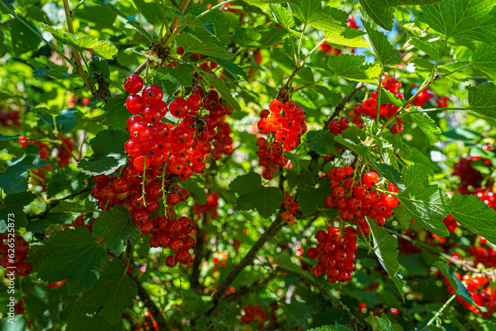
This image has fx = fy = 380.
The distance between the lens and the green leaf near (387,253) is 202 millimeters.
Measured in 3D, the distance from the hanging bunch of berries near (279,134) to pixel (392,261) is 91 millimeters.
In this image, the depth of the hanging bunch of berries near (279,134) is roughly 212 millimeters.
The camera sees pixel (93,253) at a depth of 209 millimeters.
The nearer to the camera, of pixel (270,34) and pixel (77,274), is pixel (77,274).
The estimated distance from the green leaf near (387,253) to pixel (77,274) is 166 millimeters.
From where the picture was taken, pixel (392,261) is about 200 millimeters away.
